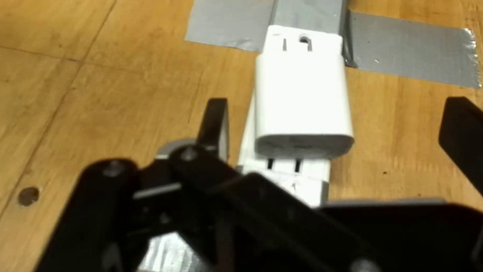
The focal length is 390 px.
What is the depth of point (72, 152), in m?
0.203
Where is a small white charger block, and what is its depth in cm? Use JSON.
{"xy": [304, 123], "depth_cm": 17.0}
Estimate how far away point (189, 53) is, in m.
0.241
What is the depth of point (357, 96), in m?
0.234
